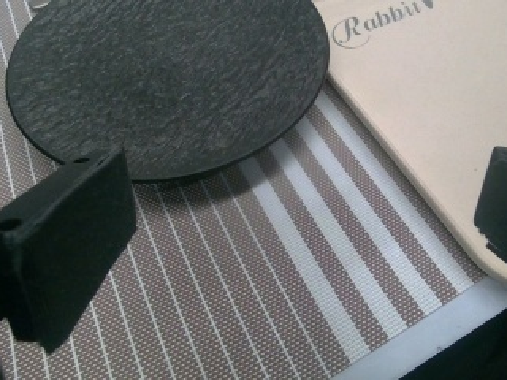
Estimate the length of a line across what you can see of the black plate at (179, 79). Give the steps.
Actual size ~ 19.0 cm
Opposite edges: (7, 91), (319, 91)
Apparent size = 319 - 7 = 312 px
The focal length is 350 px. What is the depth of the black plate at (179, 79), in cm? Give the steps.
Depth = focal length * actual size / apparent size = 350 * 19.0 / 312 = 21.3 cm
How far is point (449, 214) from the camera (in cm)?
19.2
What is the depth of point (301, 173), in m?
0.210
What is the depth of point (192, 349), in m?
0.164
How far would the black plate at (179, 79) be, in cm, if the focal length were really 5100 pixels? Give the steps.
Depth = focal length * actual size / apparent size = 5100 * 19.0 / 312 = 310.6 cm
